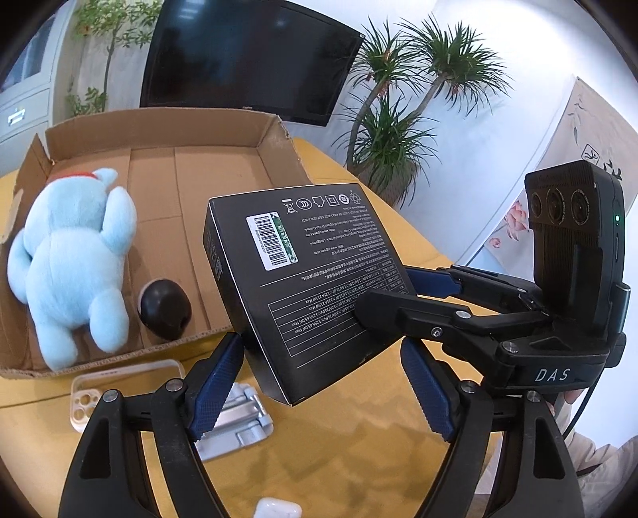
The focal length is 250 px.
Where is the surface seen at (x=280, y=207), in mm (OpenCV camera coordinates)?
(-19, -31, 119)

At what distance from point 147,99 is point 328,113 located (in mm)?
1052

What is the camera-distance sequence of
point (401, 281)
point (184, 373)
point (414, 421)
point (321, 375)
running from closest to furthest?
point (321, 375) → point (401, 281) → point (184, 373) → point (414, 421)

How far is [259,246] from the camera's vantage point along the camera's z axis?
0.356 ft

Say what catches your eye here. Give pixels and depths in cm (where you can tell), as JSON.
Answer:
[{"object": "black Ugreen box", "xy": [302, 279], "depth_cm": 11.3}, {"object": "silver folding stand", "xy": [239, 422], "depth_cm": 20.0}, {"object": "light-blue plush toy", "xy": [71, 263]}, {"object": "yellow table", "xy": [359, 450], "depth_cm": 23.2}, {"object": "open cardboard box", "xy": [160, 131], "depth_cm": 29.4}, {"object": "clear phone case", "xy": [119, 382]}]

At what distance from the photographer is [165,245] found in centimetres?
27.4

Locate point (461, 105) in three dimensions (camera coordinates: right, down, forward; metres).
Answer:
(1.017, -1.176, 1.268)

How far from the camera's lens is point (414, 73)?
112.7 cm

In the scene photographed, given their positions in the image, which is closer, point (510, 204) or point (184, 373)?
point (184, 373)

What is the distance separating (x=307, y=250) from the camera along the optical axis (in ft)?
0.390

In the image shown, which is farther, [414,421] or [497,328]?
[414,421]

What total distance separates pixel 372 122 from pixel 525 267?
4.846ft

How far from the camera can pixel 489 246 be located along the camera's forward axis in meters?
1.533

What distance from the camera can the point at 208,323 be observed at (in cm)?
26.2

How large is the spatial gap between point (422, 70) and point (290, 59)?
92.5 cm

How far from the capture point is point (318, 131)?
149.8 centimetres

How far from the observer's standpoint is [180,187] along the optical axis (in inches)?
12.36

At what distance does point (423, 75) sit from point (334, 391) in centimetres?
191.1
